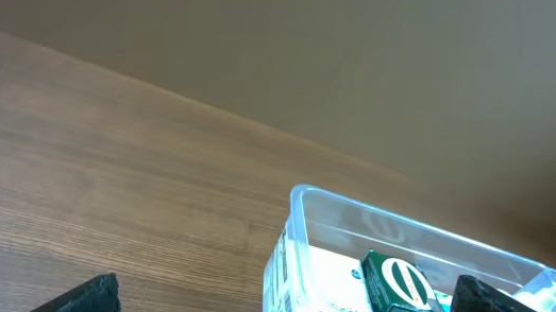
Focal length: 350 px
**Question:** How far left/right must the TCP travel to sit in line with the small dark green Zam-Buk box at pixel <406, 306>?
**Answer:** From here, 10.0 centimetres right.

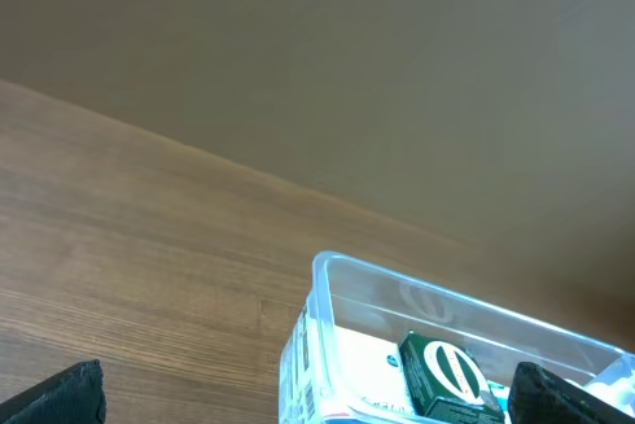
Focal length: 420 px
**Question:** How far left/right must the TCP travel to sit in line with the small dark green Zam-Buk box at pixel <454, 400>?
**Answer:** From here, 10.0 centimetres right.

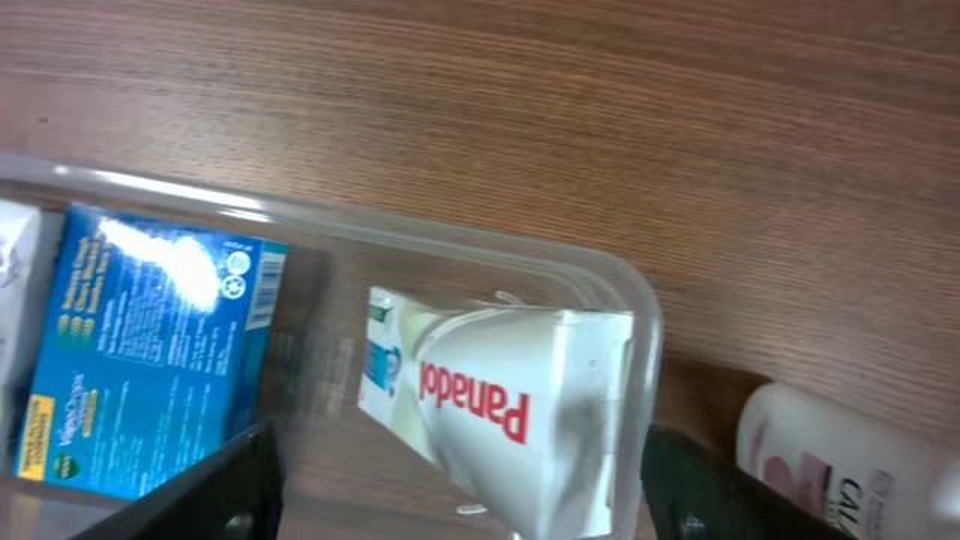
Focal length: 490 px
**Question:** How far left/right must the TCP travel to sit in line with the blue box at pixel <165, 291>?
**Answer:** From here, 12.0 centimetres left.

